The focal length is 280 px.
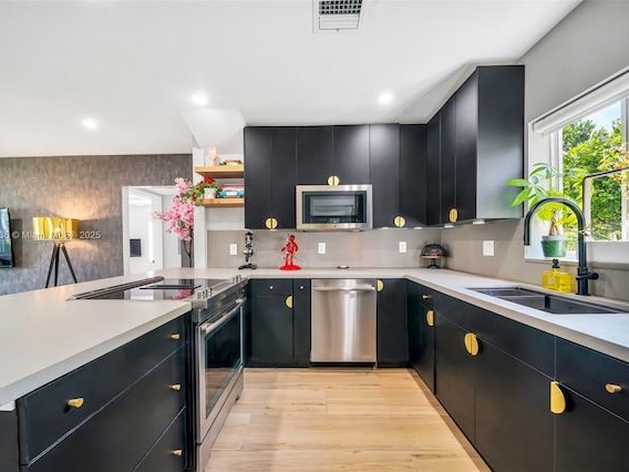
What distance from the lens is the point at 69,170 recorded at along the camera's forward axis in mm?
3985

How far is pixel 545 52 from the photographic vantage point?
5.53 feet

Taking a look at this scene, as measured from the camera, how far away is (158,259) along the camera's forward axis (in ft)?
18.7

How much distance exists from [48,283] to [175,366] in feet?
13.3

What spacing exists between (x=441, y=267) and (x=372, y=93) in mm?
1845

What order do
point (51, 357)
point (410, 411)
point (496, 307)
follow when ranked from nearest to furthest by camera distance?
point (51, 357) < point (496, 307) < point (410, 411)

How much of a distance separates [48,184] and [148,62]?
136 inches

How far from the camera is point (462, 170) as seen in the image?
2.05 metres

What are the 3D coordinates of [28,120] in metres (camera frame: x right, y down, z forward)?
(-2.92, -1.18, 2.83)

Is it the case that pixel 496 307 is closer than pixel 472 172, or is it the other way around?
pixel 496 307

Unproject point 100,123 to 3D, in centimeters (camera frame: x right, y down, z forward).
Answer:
(-222, -116, 288)

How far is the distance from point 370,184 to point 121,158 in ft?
11.6

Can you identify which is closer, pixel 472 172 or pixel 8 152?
pixel 472 172

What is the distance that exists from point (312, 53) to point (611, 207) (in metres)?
1.86

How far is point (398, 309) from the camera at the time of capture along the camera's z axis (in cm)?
248

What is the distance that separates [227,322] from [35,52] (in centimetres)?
213

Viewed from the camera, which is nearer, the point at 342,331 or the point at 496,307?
the point at 496,307

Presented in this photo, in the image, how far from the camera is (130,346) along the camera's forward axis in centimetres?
92

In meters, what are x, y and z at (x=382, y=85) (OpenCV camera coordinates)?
(0.52, -1.15, 2.15)

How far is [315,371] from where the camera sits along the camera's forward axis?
2.45 m

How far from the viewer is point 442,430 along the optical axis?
67.5 inches

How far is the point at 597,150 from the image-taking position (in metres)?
1.49

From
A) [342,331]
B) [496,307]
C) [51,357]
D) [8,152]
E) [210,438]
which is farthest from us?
[8,152]
